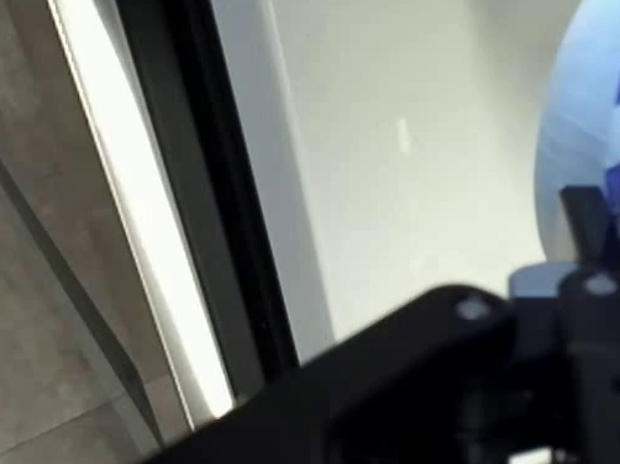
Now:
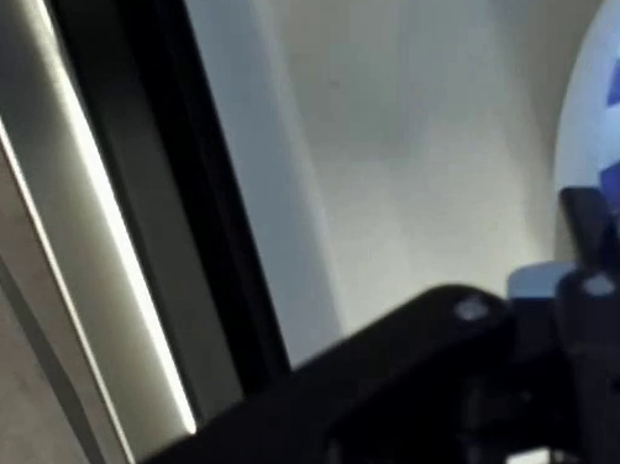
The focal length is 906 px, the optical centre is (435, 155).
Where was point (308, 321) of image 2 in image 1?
[288, 197]
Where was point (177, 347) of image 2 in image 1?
[191, 215]
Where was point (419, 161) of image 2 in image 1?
[370, 87]
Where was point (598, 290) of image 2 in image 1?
on the gripper
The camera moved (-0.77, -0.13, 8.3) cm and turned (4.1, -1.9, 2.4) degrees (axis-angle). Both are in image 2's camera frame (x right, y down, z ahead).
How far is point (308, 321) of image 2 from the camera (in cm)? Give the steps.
Same point in image 1: (288, 197)
Lens distortion: small
With the camera's turn undone = (288, 197) rotated by (-4.1, 1.9, -2.4) degrees = (321, 267)
Disparity in y = 267 − 321 = -54 px
Pixels from centre = 267 − 155 = 112 px
Depth = (focal length × move down − pixels from centre × move ahead) ÷ disparity = (906 × (-0.13) − 112 × 8.3) ÷ (-54) = (-117.78 − 929.6) ÷ (-54) = -1047.38 ÷ (-54) = 19.4 cm
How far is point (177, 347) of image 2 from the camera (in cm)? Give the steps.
Same point in image 1: (191, 215)
Lens distortion: small
With the camera's turn undone = (191, 215) rotated by (-4.1, 1.9, -2.4) degrees = (225, 289)
Disparity in y = 289 − 347 = -58 px
Pixels from centre = 289 − 155 = 134 px
Depth = (focal length × move down − pixels from centre × move ahead) ÷ disparity = (906 × (-0.13) − 134 × 8.3) ÷ (-58) = (-117.78 − 1112.2) ÷ (-58) = -1229.98 ÷ (-58) = 21.2 cm
